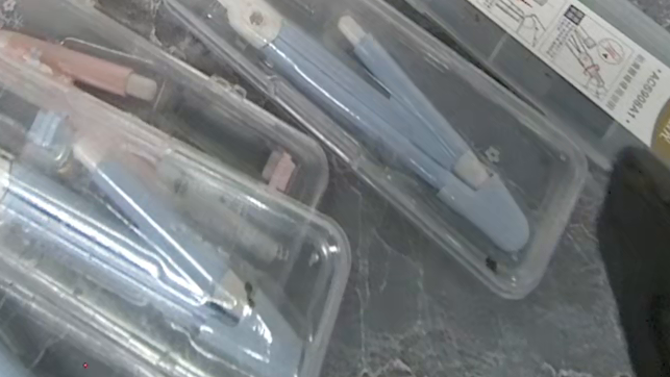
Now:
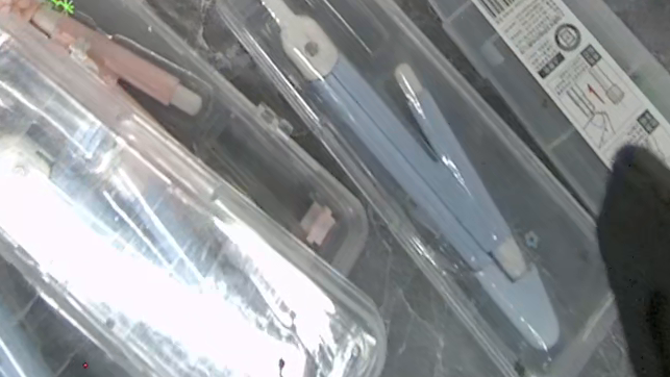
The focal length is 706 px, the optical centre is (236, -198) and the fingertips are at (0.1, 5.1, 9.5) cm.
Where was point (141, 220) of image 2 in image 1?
[101, 191]
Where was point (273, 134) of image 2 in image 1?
[228, 99]
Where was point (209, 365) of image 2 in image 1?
[181, 312]
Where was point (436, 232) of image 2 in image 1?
[393, 159]
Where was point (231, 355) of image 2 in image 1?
[203, 302]
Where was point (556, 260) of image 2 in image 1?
[520, 170]
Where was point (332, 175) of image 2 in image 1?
[289, 126]
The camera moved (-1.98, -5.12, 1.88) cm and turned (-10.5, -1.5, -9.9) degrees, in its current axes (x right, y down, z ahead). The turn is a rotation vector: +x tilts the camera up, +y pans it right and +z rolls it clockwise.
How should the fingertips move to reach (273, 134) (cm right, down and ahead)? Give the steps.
In image 1: (228, 99)
Lens distortion: small
Corrected for the turn = (228, 99) rotated by (10.5, 1.5, 9.9) degrees = (209, -47)
Shift in y = -47 − 134 = -181 px
Pixels from centre = -47 − (-198) = 151 px
Depth = (focal length × move down − pixels from centre × move ahead) ÷ shift = (706 × (-5.12) − 151 × 1.88) ÷ (-181) = (-3614.72 − 283.88) ÷ (-181) = -3898.6 ÷ (-181) = 21.5 cm
Right of the camera ≈ 1.1 cm
Down from the camera ≈ 9.5 cm
From the fingertips = (right, down, depth) − fingertips = (1.1, 9.5, 21.5) − (0.1, 5.1, 9.5) = (1.0, 4.4, 12.0) cm
Between the fingers? no
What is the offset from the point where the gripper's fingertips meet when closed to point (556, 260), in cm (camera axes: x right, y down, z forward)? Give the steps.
In image 1: (520, 170)
Lens distortion: small
Corrected for the turn = (520, 170) rotated by (10.5, 1.5, 9.9) degrees = (466, 62)
Shift in y = 62 − 260 = -198 px
Pixels from centre = 62 − (-198) = 260 px
Depth = (focal length × move down − pixels from centre × move ahead) ÷ shift = (706 × (-5.12) − 260 × 1.88) ÷ (-198) = (-3614.72 − 488.8) ÷ (-198) = -4103.52 ÷ (-198) = 20.7 cm
Right of the camera ≈ 9.4 cm
Down from the camera ≈ 12.6 cm
From the fingertips = (right, down, depth) − fingertips = (9.4, 12.6, 20.7) − (0.1, 5.1, 9.5) = (9.3, 7.5, 11.2) cm
Between the fingers? no
